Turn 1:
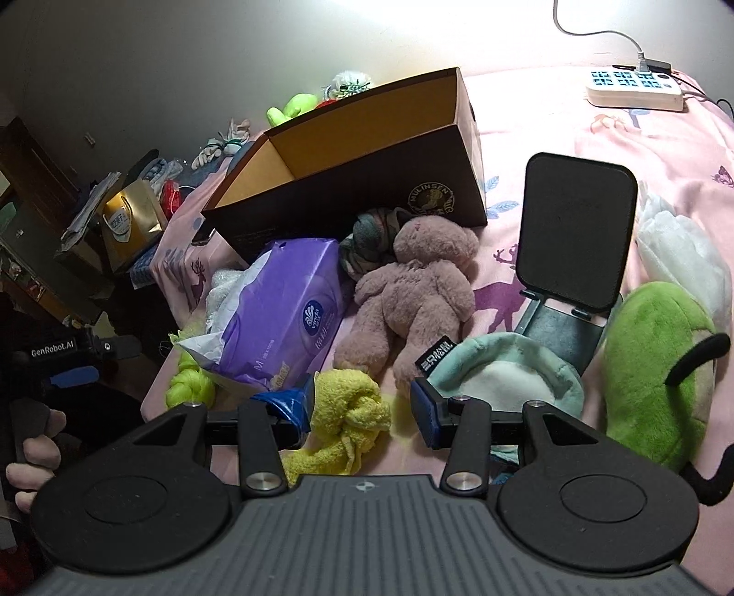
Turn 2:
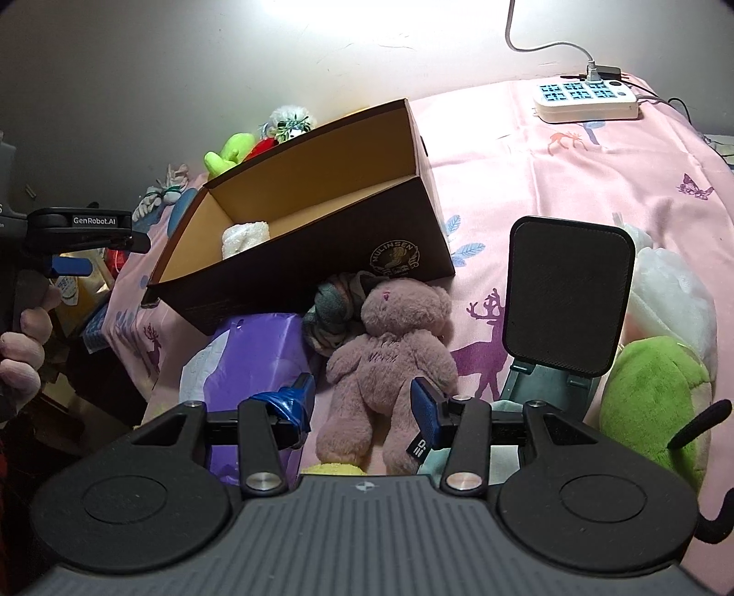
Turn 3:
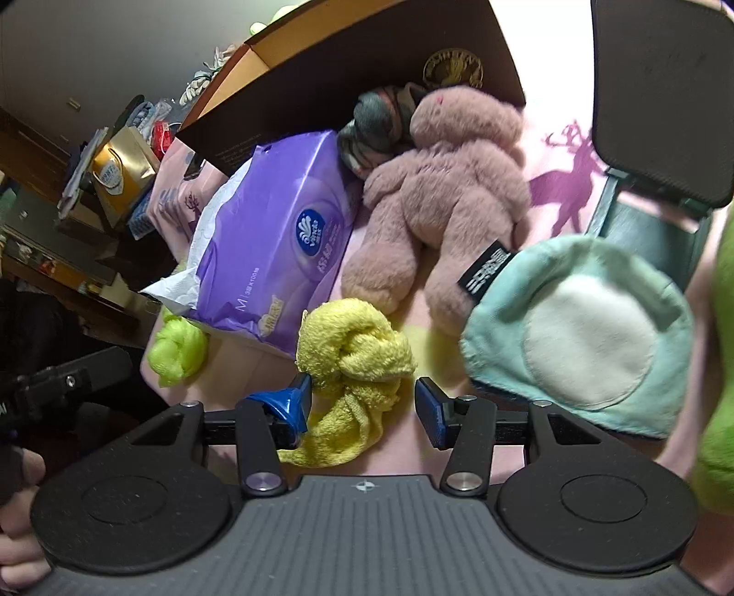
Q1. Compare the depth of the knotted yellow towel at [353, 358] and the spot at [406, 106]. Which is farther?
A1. The spot at [406, 106]

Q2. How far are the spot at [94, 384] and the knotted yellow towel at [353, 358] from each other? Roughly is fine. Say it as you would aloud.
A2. Thirteen centimetres

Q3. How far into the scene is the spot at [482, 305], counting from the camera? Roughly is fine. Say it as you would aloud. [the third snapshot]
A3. Fourteen centimetres

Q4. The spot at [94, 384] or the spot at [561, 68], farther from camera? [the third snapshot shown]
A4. The spot at [561, 68]

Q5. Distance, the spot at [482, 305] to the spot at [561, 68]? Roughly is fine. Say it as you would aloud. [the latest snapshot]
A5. Twenty-four centimetres

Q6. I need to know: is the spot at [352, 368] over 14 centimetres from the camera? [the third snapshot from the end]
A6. Yep

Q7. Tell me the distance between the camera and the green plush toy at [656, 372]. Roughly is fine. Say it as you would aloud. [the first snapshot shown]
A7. Eleven centimetres

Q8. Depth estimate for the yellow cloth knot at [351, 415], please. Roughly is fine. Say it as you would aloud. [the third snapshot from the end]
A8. Twenty-one centimetres

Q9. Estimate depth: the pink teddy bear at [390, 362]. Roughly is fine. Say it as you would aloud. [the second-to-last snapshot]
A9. Twenty-four centimetres

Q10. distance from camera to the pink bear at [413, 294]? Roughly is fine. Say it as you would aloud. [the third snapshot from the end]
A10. Twenty-five centimetres

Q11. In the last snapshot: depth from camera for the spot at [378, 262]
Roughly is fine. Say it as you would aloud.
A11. Eighteen centimetres

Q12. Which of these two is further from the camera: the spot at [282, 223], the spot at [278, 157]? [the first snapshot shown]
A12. The spot at [278, 157]

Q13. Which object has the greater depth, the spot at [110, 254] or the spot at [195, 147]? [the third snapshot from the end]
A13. The spot at [195, 147]

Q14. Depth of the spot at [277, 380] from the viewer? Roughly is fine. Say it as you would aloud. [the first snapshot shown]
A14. Twenty-five centimetres

